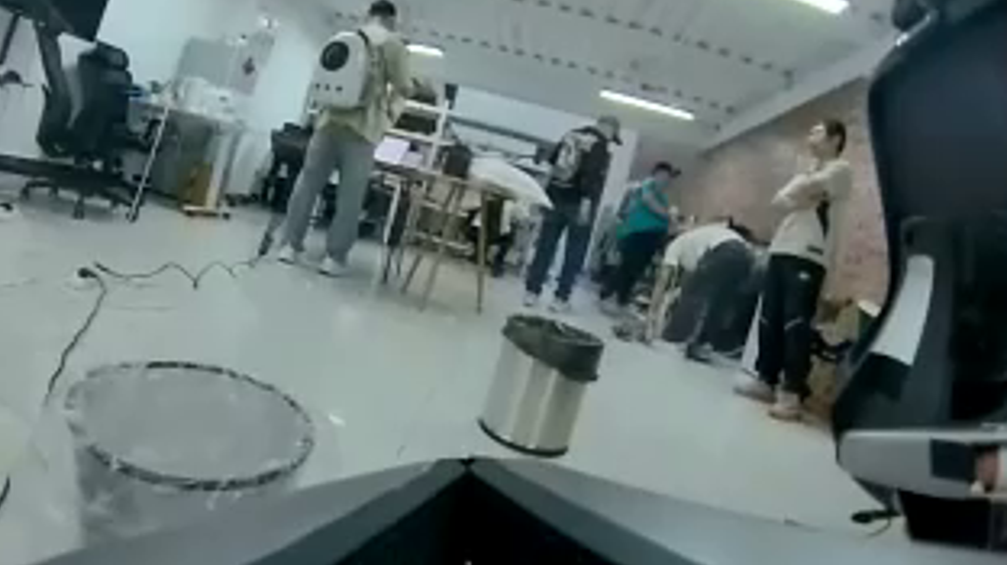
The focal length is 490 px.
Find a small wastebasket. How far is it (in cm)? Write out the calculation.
Location: (547, 363)
Edge pixels: (494, 374), (581, 398)
Size in the image = sqrt((581 - 494)^2 + (398 - 374)^2) = 90 px
True size ≈ 22.4 cm
Distance = focal length * true size / size in the image = 490 * 22.4 / 90 = 122.0 cm
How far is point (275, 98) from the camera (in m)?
5.563
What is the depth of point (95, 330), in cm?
102.1
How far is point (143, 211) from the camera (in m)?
2.866
